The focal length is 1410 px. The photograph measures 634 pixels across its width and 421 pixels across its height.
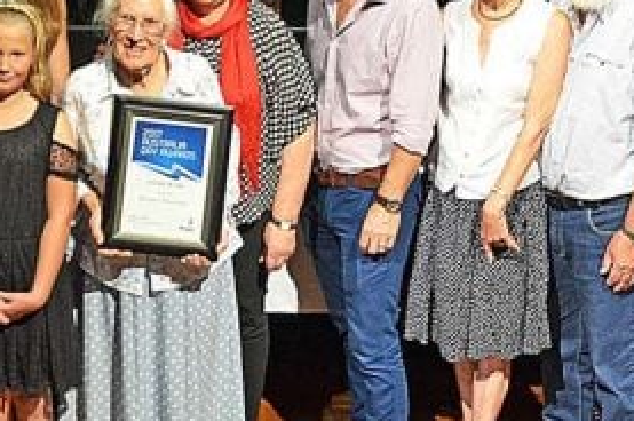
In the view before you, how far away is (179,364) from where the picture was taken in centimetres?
311

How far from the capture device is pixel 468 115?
323 cm

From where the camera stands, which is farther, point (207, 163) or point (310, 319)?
point (310, 319)

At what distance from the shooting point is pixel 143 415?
3.15 metres

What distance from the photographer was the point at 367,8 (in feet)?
10.5

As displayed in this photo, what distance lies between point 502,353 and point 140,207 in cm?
95

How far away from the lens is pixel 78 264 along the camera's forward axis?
3.12 meters

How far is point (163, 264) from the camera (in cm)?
307

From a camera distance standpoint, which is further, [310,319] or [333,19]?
[310,319]

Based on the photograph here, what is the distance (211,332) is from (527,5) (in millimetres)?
1014

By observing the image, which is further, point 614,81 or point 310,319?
point 310,319

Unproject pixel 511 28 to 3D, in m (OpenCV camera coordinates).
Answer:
(0.43, -0.41, 3.18)

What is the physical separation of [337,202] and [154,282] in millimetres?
516

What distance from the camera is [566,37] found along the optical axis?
317cm

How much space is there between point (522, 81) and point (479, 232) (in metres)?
0.37

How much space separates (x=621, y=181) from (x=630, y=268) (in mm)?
196

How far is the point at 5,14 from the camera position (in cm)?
287

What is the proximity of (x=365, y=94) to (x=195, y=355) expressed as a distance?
0.70 meters

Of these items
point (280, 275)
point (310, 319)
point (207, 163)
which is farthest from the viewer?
point (310, 319)

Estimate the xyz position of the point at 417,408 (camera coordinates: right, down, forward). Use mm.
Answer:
(285, 564, 4121)

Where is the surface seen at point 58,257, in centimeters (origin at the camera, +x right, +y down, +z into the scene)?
(-54, 10, 296)

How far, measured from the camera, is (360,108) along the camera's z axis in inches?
128

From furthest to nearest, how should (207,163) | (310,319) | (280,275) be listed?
(310,319), (280,275), (207,163)
